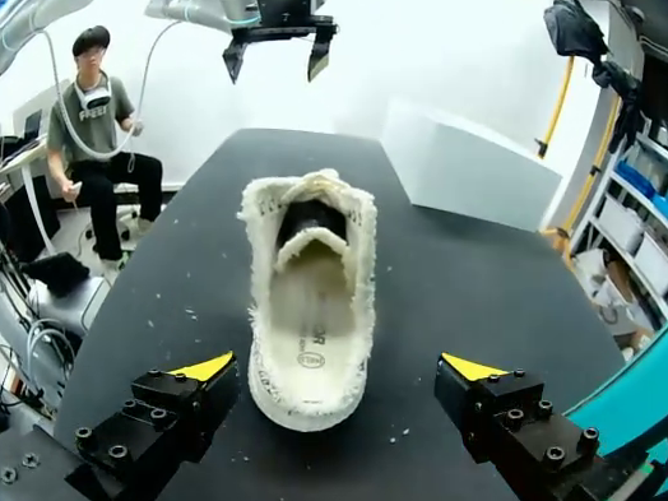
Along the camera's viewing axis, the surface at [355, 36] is 115.0 centimeters out.
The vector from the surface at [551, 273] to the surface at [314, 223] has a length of 40.1 centimeters.
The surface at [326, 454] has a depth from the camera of 13.1 centimeters.
